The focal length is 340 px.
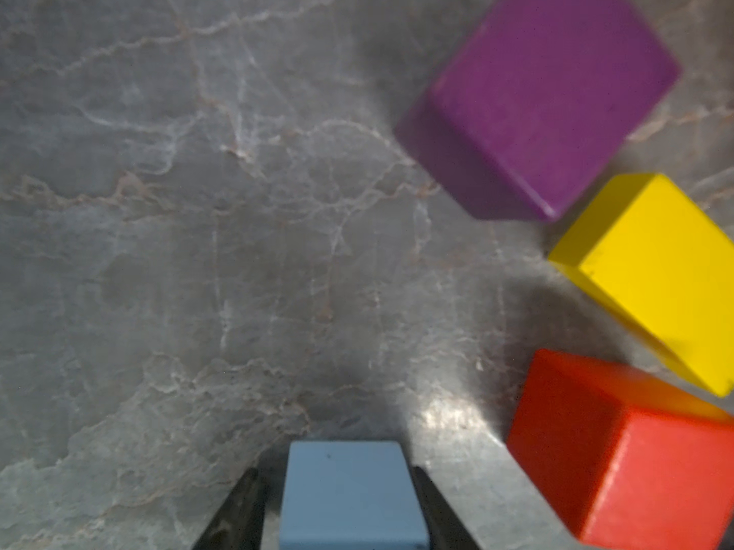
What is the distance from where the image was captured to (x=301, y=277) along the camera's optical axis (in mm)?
85

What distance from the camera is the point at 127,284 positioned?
80 mm

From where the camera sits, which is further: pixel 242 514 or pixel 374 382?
pixel 374 382

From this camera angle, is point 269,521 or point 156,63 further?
point 269,521

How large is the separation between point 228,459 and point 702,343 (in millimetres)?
119

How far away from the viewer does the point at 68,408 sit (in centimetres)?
8.3

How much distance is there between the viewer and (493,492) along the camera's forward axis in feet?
0.333

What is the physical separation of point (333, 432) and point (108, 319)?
0.065 meters

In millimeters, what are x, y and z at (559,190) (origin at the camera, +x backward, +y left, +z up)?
(-59, -30, 13)

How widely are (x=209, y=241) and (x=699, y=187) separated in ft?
0.397

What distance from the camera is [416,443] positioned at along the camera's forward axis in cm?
9.6

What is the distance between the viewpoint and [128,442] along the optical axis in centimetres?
8.6

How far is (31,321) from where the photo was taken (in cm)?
7.8

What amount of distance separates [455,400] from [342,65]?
84 millimetres

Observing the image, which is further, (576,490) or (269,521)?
(269,521)

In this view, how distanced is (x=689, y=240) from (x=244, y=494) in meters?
0.112

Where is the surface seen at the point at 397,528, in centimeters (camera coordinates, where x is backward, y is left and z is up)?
(-6.9, -0.6, -4.8)

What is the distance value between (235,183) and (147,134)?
0.89 inches

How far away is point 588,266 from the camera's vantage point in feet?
0.261

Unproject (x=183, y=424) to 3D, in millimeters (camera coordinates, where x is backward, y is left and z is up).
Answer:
(-87, 50, -38)

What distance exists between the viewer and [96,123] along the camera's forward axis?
0.239 ft
